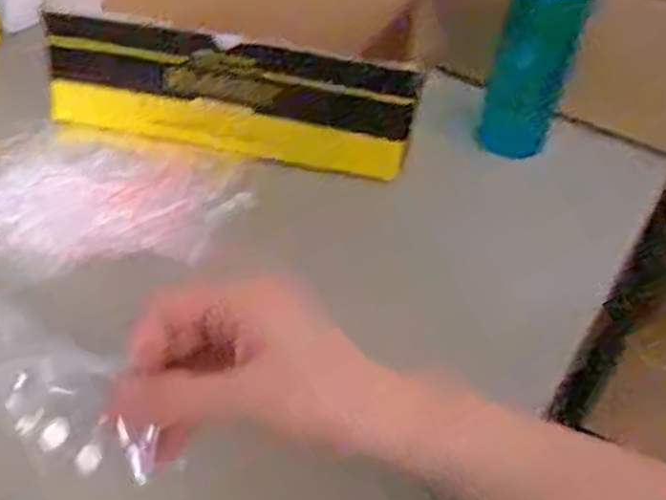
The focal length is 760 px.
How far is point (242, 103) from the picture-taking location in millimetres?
615

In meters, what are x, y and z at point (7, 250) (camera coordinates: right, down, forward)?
(-0.223, 0.000, 0.505)

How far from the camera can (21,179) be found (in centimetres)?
56.2

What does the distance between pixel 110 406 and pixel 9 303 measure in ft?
0.556

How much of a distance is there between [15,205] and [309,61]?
246 millimetres

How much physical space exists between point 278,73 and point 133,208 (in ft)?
0.523

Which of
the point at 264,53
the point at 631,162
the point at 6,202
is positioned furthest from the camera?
the point at 631,162

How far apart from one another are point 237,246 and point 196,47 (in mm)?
173

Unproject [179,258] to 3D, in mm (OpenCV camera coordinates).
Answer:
(-107, 6, 523)

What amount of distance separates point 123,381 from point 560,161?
54.7cm

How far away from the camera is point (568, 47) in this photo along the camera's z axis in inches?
25.63

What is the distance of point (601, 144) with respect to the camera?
73.1cm

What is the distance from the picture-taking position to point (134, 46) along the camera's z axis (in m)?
0.604

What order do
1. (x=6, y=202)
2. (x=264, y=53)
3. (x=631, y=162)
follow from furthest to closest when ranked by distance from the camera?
(x=631, y=162) > (x=264, y=53) > (x=6, y=202)

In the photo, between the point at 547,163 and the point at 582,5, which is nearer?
the point at 582,5

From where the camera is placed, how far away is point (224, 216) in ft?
1.790

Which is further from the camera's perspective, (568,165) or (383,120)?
(568,165)

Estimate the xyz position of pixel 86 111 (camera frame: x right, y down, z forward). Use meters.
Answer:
(-0.204, -0.115, 0.615)

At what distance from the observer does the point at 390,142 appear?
616 millimetres

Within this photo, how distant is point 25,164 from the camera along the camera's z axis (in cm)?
57.9

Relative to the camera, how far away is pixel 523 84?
2.244 ft

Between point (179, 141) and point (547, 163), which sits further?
point (547, 163)

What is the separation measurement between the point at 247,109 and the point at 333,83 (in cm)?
7.3
